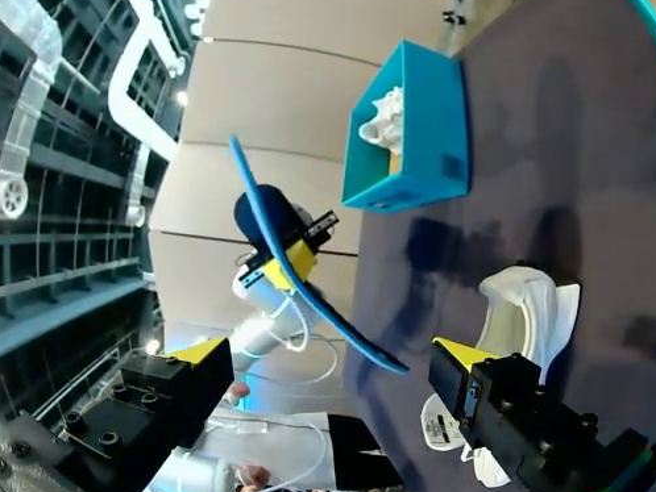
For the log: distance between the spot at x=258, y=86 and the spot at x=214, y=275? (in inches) Roughly 52.9 in in a straight line.
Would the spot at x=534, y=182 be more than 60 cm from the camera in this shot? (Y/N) N
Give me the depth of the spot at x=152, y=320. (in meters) Close to 6.240 m.
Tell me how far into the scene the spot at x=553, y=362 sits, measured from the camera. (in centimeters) About 22.6 cm from the camera.
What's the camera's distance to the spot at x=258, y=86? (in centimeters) The camera is 168.1 cm from the spot at x=258, y=86.
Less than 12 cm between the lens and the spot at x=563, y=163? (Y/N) N
